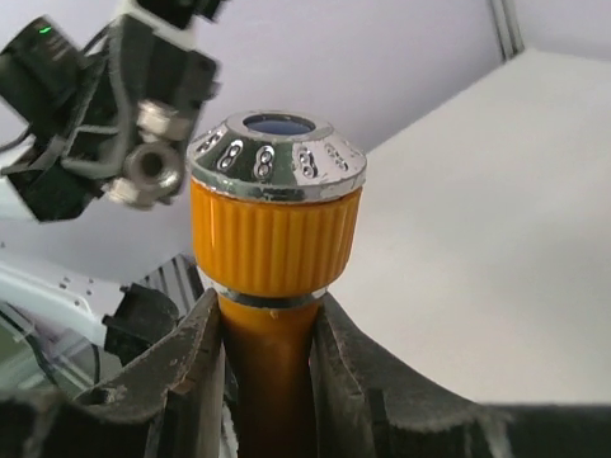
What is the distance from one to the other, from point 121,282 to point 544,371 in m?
0.71

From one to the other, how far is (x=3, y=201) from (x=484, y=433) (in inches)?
19.23

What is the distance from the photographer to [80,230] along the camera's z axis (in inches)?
32.53

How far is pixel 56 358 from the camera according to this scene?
2.814 feet

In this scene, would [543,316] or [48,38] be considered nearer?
[48,38]

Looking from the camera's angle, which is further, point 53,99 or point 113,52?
point 53,99

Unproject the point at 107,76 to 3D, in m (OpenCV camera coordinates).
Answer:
(-0.120, -0.092, 0.295)

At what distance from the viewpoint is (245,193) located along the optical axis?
0.10m

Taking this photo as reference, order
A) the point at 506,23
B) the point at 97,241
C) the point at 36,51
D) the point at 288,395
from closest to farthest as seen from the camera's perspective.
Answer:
1. the point at 288,395
2. the point at 36,51
3. the point at 97,241
4. the point at 506,23

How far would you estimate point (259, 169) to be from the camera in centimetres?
9.6

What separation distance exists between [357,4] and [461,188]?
1.183 ft

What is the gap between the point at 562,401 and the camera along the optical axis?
0.43 metres

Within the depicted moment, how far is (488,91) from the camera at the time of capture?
86.2 cm

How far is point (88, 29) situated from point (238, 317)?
718 millimetres

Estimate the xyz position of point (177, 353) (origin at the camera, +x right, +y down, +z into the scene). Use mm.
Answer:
(-24, 24, 92)

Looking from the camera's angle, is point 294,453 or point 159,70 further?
point 159,70

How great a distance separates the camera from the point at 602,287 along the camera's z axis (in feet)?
1.62

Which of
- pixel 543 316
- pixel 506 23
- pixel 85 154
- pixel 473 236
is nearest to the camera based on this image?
pixel 85 154

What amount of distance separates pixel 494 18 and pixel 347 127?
32.7cm

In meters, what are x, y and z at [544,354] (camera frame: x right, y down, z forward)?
(0.221, 0.117, 0.469)

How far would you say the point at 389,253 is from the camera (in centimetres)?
66.6

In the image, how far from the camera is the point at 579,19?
2.536 feet

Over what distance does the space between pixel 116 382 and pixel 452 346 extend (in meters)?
0.48
